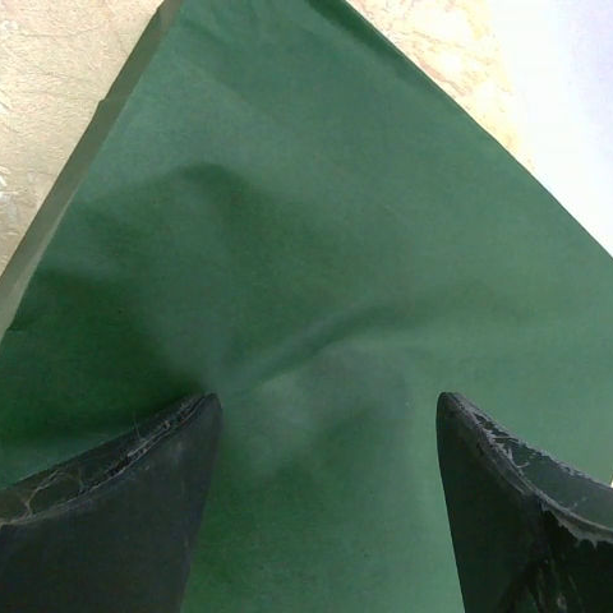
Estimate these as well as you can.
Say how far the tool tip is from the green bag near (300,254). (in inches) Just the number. 1.7
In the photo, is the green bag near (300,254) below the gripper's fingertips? no
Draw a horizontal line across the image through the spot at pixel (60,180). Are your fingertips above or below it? below
